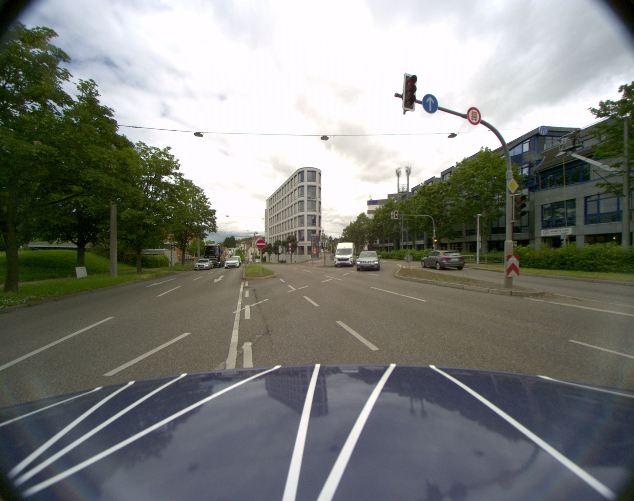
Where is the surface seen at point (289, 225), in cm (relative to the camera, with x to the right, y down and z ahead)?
(-781, -738, 6034)

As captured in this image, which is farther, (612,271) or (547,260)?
(547,260)

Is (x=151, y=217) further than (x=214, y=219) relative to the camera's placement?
No

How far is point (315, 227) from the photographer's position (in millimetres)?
51478

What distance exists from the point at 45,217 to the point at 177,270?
61.0 feet

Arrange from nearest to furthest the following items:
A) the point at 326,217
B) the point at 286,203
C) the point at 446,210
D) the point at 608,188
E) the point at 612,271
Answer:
the point at 612,271 → the point at 608,188 → the point at 446,210 → the point at 326,217 → the point at 286,203

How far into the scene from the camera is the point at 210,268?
28.0 m

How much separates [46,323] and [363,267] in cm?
1684

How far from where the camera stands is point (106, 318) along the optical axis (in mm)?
6148

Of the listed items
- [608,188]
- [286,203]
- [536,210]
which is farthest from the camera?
[286,203]

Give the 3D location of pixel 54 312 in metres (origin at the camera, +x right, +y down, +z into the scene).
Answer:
(-8.38, 1.88, 7.08)

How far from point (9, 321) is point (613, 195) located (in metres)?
34.6

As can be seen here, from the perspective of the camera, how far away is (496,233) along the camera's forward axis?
32.9m

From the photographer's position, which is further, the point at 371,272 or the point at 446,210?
the point at 446,210

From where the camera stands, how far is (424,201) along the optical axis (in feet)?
121

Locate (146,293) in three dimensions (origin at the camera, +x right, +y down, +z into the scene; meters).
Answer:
(-8.03, 1.87, 10.39)

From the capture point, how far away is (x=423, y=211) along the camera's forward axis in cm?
3664

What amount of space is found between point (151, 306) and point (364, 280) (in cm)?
996

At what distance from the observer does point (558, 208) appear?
87.5ft

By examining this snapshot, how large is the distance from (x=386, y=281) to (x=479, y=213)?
77.5 feet

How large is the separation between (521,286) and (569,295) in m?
2.12

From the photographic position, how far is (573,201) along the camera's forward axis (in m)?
23.7

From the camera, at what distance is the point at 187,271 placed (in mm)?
26123
